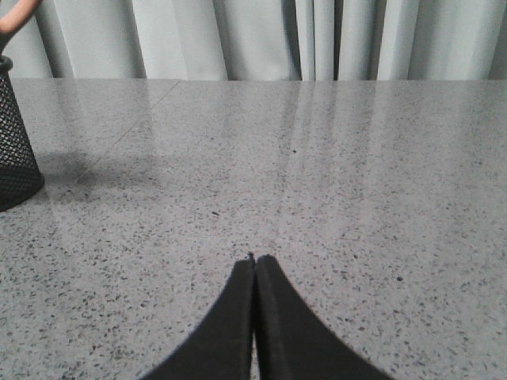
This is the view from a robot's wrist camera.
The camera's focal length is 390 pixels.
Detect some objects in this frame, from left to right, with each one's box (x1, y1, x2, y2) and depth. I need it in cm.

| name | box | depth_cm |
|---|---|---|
| black mesh cup | [0, 56, 44, 211] | 29.2 |
| orange handle | [0, 0, 42, 53] | 25.1 |
| white curtain | [4, 0, 507, 81] | 58.2 |

